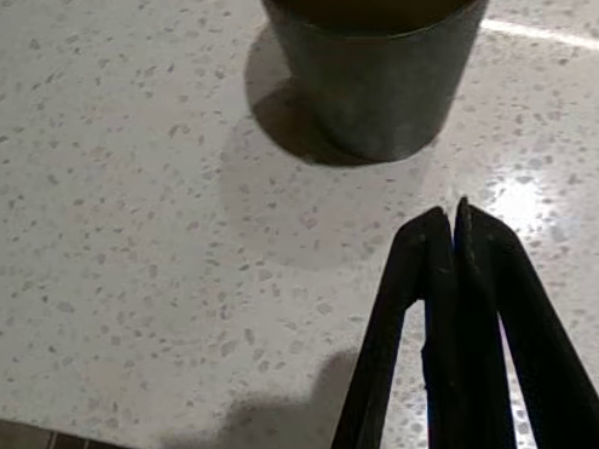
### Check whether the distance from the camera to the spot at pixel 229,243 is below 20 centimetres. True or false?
false

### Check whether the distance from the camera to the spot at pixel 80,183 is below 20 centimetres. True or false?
false

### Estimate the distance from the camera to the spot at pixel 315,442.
29.4 centimetres

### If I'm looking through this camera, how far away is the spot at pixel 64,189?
33.5 centimetres

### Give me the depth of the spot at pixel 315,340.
30.5 centimetres

